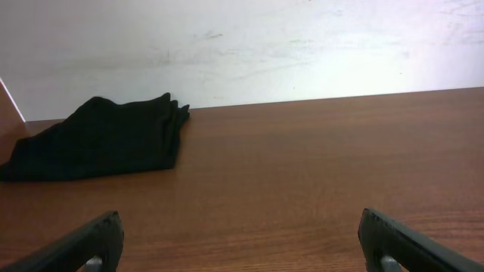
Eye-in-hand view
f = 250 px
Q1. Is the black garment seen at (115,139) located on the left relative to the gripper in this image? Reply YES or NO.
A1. YES

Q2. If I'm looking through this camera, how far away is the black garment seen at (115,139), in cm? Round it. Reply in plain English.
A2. Around 47 centimetres.

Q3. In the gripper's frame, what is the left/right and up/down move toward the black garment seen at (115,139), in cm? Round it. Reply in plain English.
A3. It's 25 centimetres left and 14 centimetres down.

